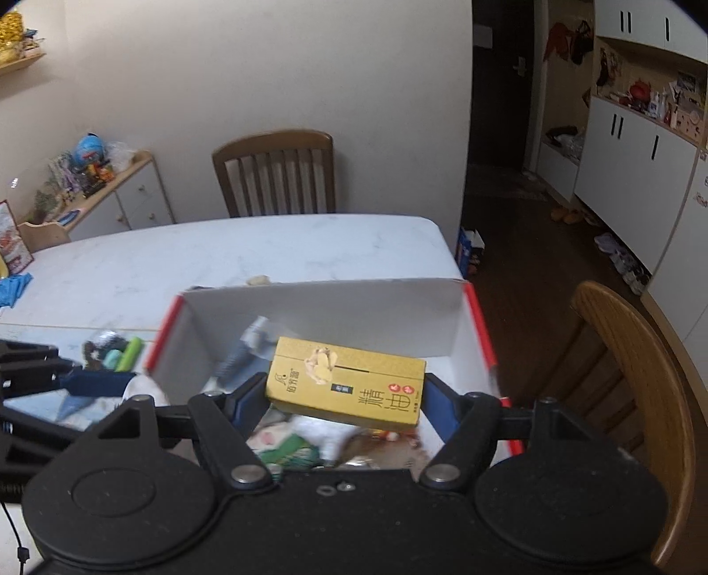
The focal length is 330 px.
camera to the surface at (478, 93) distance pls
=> 2.150m
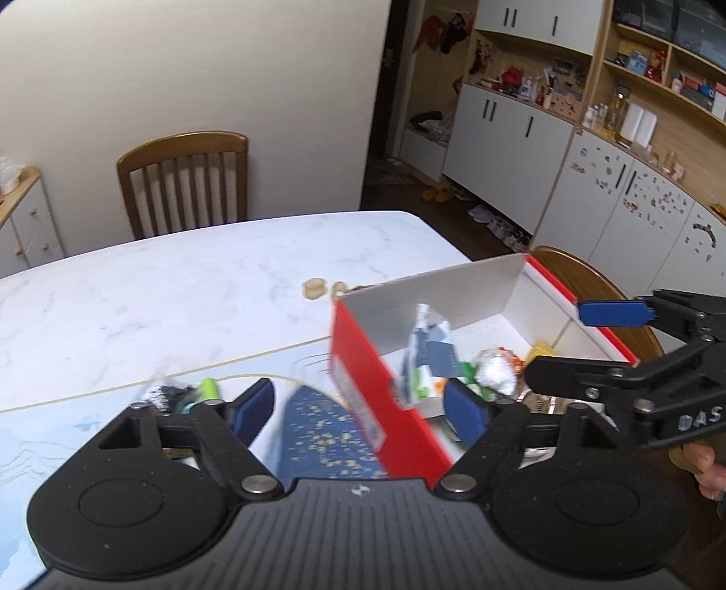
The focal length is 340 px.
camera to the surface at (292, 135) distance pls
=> 1.134m
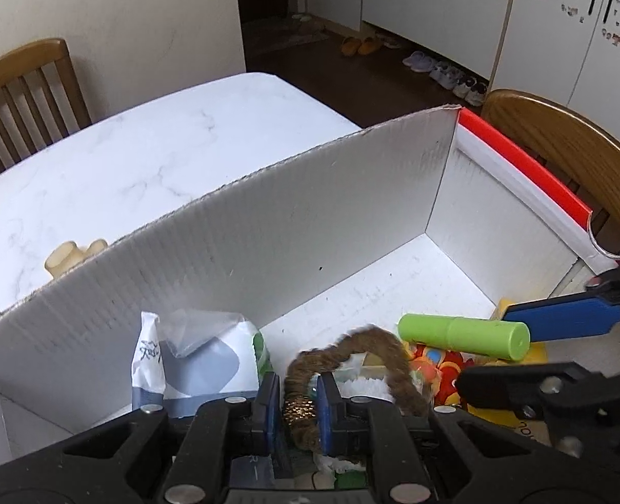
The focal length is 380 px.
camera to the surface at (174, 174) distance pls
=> 0.322m
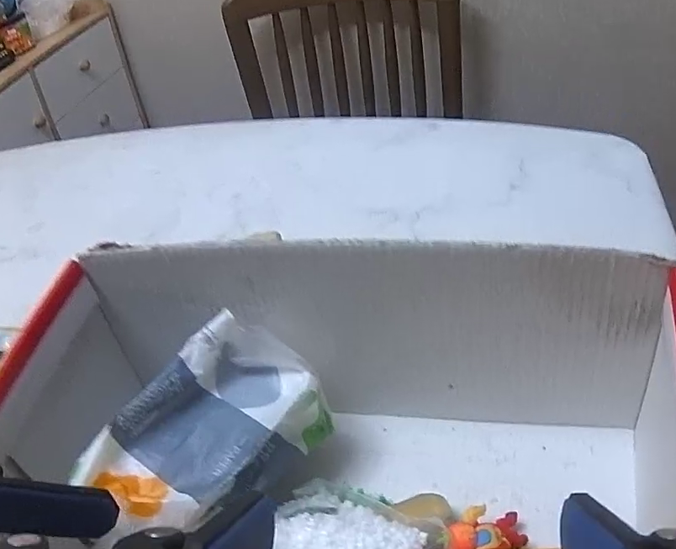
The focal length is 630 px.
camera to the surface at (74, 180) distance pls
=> 0.628m
